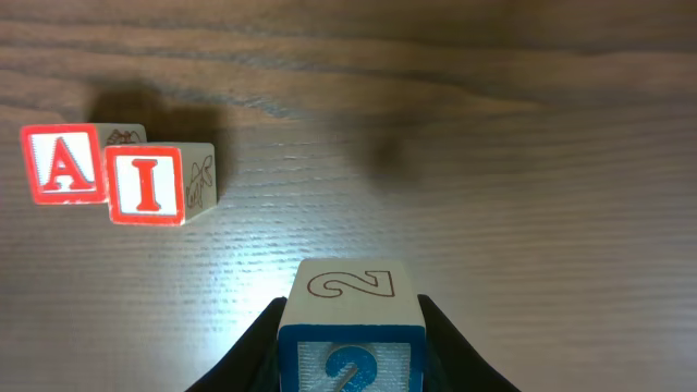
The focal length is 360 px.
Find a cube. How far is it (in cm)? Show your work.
Position in the image: (160, 174)
Opposite edges: (159, 143), (162, 225)
Size in the image = sqrt((162 - 159)^2 + (225 - 143)^2) = 82 px
Physical size ≈ 3.1 cm
Distance from the camera = focal length * physical size / size in the image = 360 * 3.1 / 82 = 13.6 cm
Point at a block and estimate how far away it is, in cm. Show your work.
Position in the image: (352, 328)
Opposite edges: (280, 325), (424, 325)
Size in the image = 424 - 280 = 144 px
Physical size ≈ 2.9 cm
Distance from the camera = focal length * physical size / size in the image = 360 * 2.9 / 144 = 7.2 cm
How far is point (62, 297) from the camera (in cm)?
17.5
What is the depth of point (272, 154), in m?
0.16
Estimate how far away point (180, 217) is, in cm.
13.2
